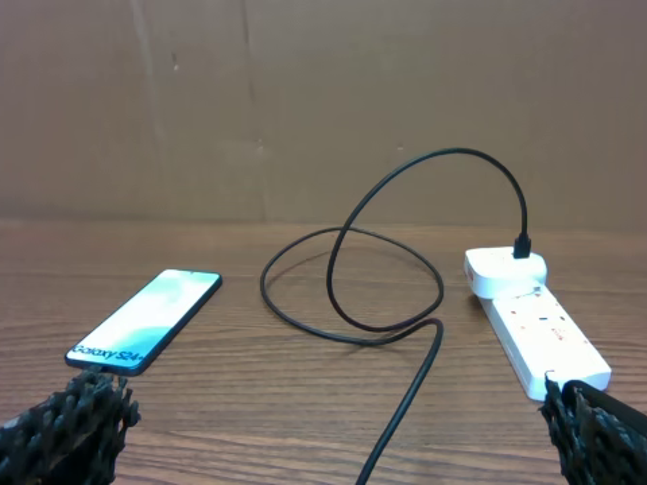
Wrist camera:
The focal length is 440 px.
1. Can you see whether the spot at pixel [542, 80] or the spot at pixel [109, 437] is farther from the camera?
spot at pixel [542, 80]
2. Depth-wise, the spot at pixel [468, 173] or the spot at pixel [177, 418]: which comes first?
spot at pixel [177, 418]
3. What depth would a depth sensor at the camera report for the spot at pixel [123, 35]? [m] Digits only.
0.571
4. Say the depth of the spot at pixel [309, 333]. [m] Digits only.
0.410
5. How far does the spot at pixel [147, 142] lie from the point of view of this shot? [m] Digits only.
0.631
